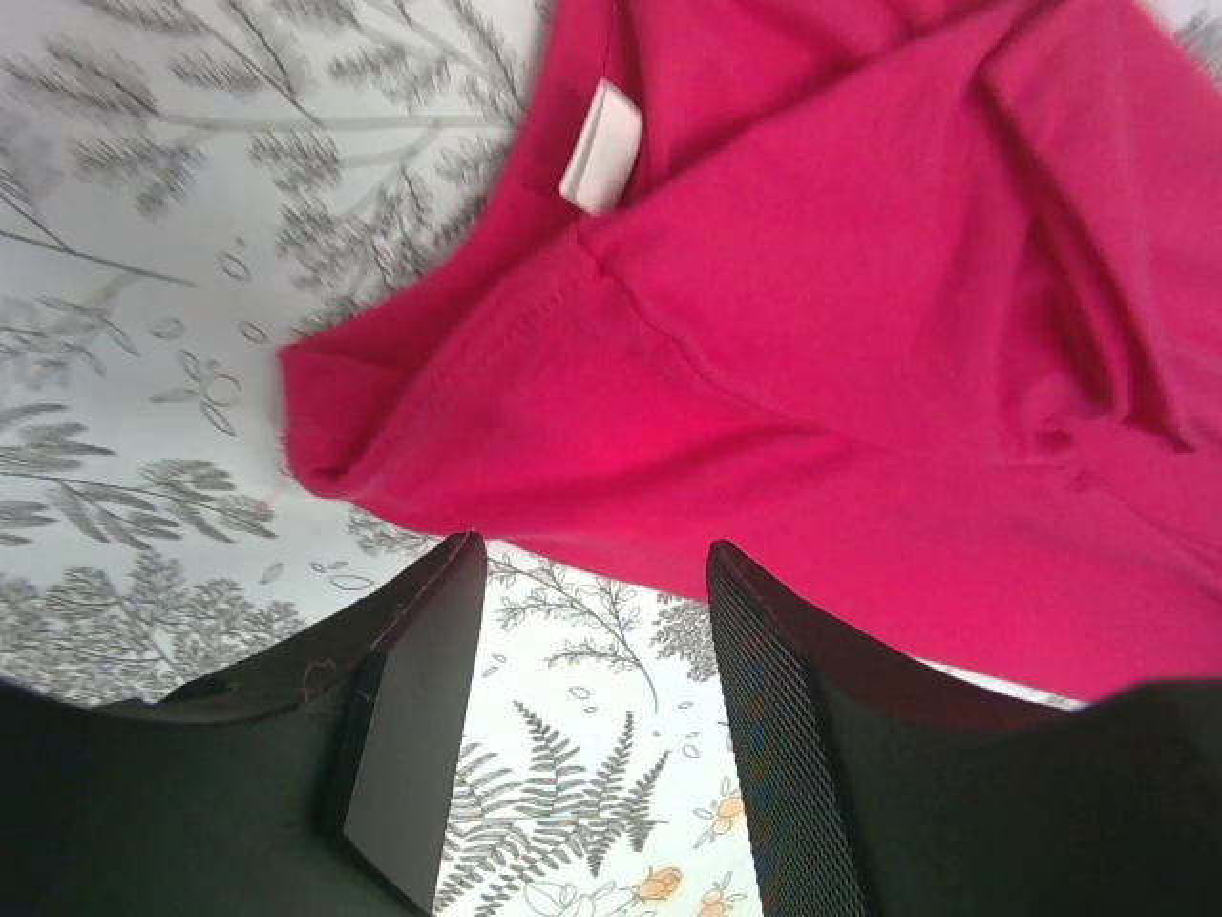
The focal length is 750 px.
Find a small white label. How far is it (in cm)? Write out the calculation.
Pixel: (608, 144)
Edge pixels: (584, 208), (626, 97)
Apparent size = sqrt((626 - 584)^2 + (208 - 97)^2) = 119 px
Physical size ≈ 2.7 cm
Depth = focal length * physical size / apparent size = 750 * 2.7 / 119 = 17.0 cm
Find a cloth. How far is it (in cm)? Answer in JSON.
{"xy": [884, 335], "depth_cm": 22.5}
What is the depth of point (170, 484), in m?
0.18
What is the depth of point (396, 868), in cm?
9.0
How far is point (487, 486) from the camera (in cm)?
20.3
